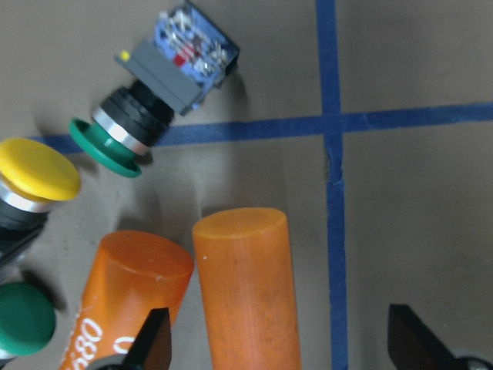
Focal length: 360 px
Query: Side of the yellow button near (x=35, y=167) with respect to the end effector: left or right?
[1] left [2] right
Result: 1
